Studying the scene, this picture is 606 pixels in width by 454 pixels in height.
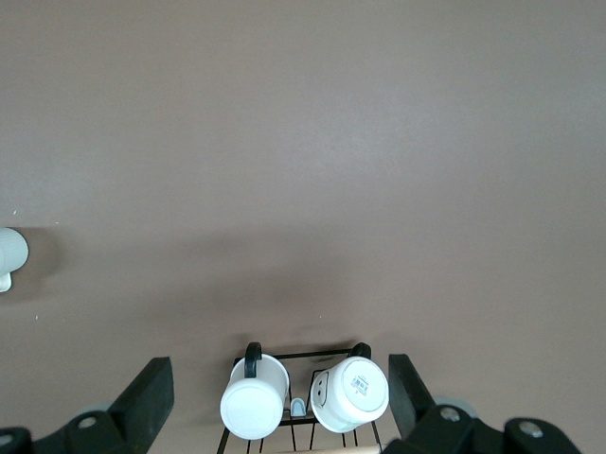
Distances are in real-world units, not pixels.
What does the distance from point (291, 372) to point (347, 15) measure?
0.604 m

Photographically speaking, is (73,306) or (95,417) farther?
(73,306)

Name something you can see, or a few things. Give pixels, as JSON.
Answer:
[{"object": "black wire rack", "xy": [294, 356]}]

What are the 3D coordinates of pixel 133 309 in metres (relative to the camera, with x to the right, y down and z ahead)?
(-0.301, 0.143, 0.640)

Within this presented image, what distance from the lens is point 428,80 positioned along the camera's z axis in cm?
58.2

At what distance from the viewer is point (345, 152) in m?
0.600

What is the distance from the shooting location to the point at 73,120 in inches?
23.43

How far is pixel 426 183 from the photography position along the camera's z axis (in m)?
0.606

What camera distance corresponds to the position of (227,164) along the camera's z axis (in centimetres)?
60.5

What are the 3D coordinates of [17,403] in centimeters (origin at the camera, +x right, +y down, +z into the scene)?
(-52.6, 32.0, 66.5)

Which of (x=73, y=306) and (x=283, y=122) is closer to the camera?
(x=283, y=122)

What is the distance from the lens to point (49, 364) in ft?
2.147

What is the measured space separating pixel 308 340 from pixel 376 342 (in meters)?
0.120

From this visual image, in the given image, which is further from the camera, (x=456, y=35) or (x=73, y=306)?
(x=73, y=306)

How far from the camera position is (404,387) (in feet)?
0.406

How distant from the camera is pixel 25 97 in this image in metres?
0.590

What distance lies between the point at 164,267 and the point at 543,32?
724 millimetres

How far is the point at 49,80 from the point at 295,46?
0.401m
